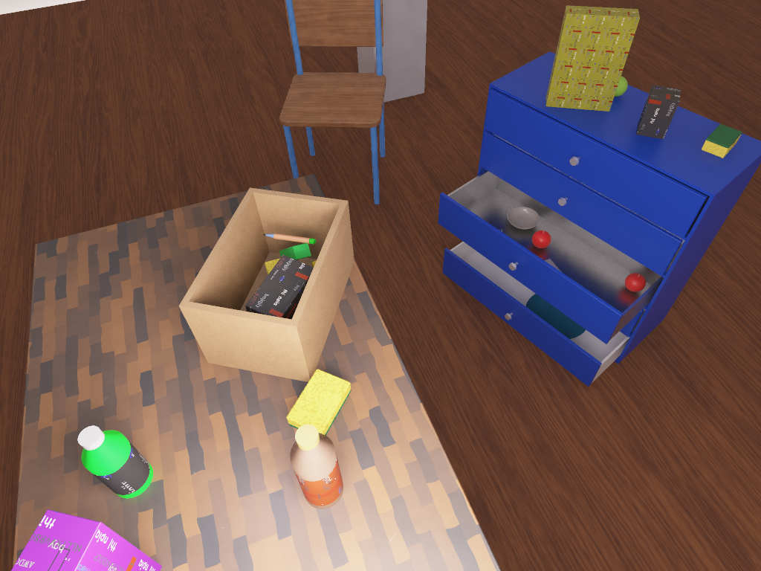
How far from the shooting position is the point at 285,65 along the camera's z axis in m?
3.544

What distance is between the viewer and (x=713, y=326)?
2092 millimetres

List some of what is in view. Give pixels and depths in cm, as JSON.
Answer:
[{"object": "bottle", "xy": [115, 462], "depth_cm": 75.8}, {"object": "block", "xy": [296, 251], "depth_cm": 101.9}]

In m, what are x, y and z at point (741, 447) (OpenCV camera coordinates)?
(1.196, 0.538, 1.777)

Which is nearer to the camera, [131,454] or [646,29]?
[131,454]

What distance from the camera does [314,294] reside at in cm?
89.6

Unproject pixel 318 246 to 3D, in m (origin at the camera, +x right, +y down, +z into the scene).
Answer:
(-0.129, -0.081, 1.116)

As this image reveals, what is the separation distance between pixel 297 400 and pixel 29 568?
418 millimetres

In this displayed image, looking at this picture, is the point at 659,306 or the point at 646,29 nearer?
the point at 659,306

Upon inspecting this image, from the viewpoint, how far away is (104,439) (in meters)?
0.750

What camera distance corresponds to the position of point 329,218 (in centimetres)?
104.5

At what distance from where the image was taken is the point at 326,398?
35.60 inches

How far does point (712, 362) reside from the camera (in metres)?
1.990

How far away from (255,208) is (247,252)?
0.290 ft

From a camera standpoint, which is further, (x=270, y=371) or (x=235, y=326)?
(x=270, y=371)

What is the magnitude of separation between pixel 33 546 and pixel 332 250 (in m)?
0.590

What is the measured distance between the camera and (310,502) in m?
0.809

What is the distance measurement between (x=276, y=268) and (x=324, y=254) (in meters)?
0.096
